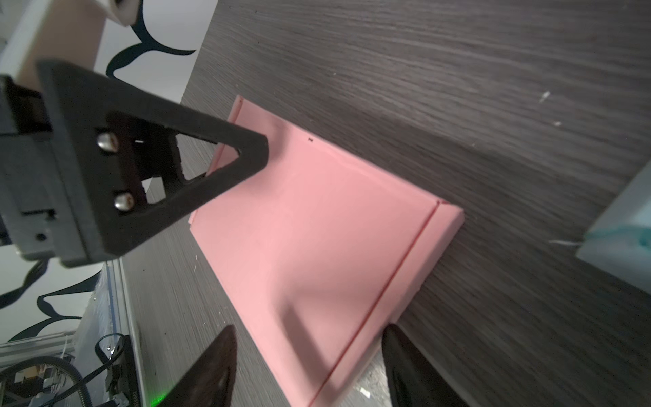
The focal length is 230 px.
Relative to the camera, point column 183, row 285 sits at a depth of 26.1 cm.
Relative to the camera, point column 342, row 174 sits at a depth of 10.3 cm.
Relative to the camera, point column 305, row 56 sits at a depth of 18.9 cm.
Relative to the camera, point column 259, row 285 sits at a depth of 12.2 cm.
Relative to the camera, point column 324, row 90 sits at a depth of 17.1 cm.
Relative to the camera, point column 484, row 175 sits at a depth of 10.3 cm.
